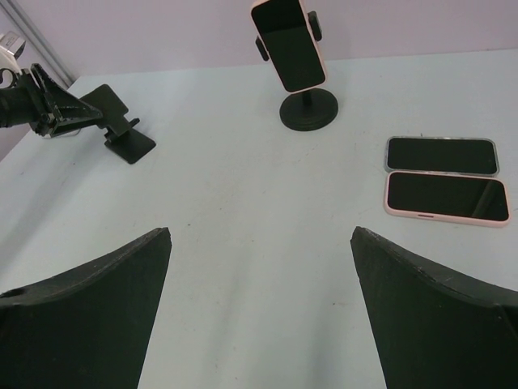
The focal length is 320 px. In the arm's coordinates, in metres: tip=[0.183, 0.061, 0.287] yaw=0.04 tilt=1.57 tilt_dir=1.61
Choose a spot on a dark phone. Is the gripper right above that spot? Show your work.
Dark phone: at (422, 154)
Going straight down, the gripper lands at: (317, 360)
Error right in the image ≈ 0.192 m
Error up in the image ≈ 0.274 m
Image right, in the arm's axes = (cos(yaw), sin(yaw)) = (cos(0.04), sin(0.04)) = (0.999, 0.040)
Image up, in the arm's axes = (-sin(yaw), cos(yaw)) = (-0.040, 0.999)
Move = error right * image right + error up * image up = 0.192 * (0.999, 0.040) + 0.274 * (-0.040, 0.999) = (0.181, 0.281) m
Goal = tip + move = (0.183, 0.061) + (0.181, 0.281) = (0.364, 0.342) m
Length of the move = sqrt(0.181^2 + 0.281^2) = 0.334 m
Lined up (within 0.02 m)? 0.334 >= 0.02, so no
